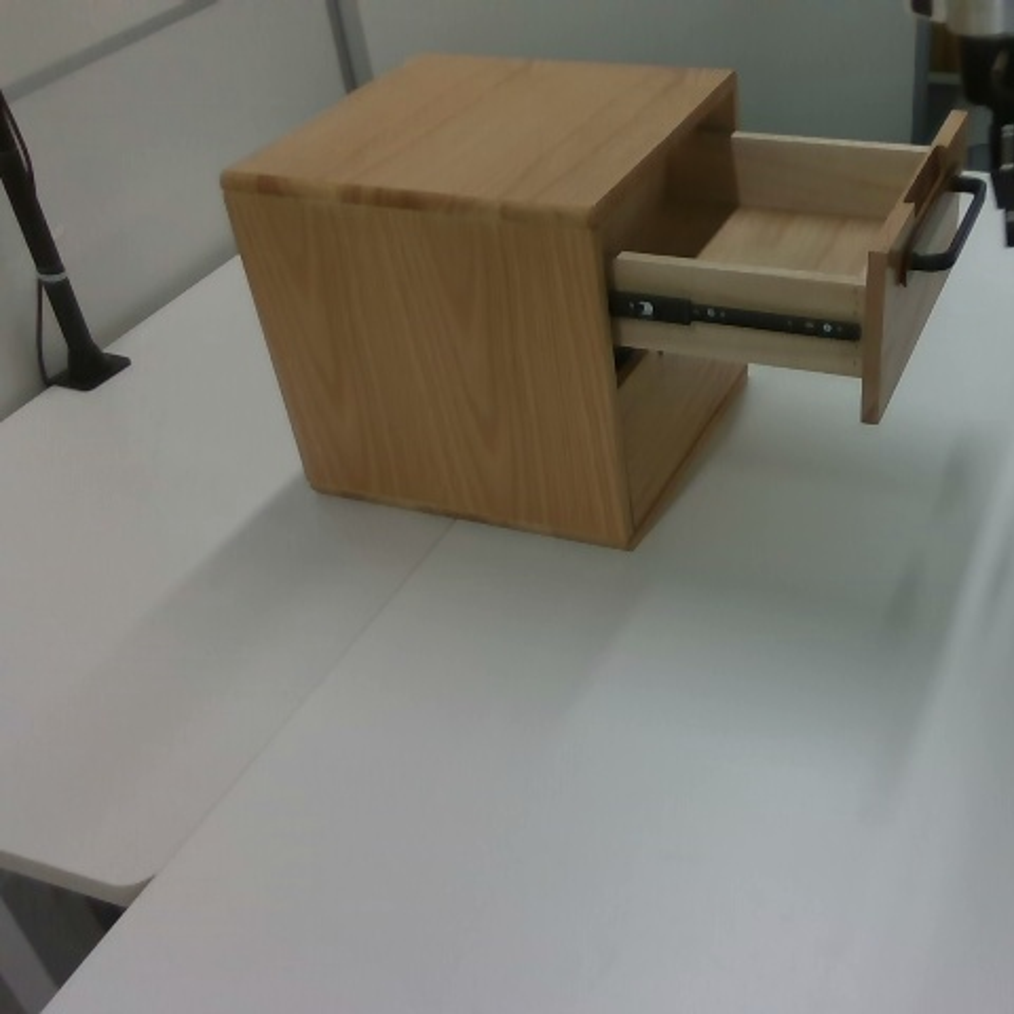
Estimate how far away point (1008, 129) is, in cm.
98.3
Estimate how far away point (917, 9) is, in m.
1.007
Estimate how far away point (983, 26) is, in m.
0.937
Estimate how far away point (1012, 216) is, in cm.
104.7
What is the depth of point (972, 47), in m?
0.967
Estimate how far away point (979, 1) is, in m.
0.927
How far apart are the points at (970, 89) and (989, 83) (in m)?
0.020
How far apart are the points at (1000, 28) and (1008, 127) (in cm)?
7.8
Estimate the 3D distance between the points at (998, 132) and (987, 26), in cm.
8.1
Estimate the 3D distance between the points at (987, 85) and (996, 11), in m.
0.058
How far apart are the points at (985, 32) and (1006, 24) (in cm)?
1.6
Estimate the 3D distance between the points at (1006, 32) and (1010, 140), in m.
0.082
